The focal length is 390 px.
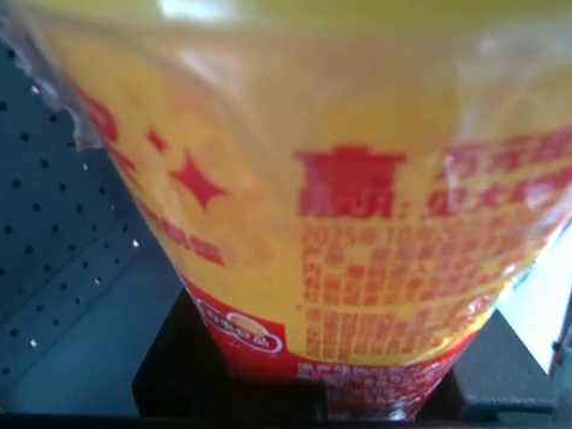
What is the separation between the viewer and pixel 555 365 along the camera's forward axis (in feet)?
1.37

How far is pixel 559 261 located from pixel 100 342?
56.3 centimetres

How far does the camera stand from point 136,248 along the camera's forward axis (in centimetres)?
39.8

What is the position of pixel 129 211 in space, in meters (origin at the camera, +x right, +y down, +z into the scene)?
(-0.153, -0.003, 0.379)

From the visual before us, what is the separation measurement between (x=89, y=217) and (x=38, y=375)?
5.78 inches

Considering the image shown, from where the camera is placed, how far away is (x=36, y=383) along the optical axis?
337mm

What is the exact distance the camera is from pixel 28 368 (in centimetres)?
32.9

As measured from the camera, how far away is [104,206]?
1.159ft

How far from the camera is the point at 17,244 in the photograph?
29.6cm

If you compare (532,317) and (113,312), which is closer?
(113,312)

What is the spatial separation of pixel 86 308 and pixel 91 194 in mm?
111

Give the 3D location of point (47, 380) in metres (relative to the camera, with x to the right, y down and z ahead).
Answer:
(-0.215, 0.150, 0.346)

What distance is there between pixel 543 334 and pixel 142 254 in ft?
1.53

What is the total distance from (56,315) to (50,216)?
0.09 metres

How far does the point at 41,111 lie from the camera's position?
0.28 meters

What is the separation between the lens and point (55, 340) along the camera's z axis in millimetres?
344

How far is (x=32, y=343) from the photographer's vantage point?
13.00 inches

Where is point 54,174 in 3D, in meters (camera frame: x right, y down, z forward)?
(-0.183, -0.031, 0.306)

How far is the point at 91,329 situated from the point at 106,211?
0.12 m
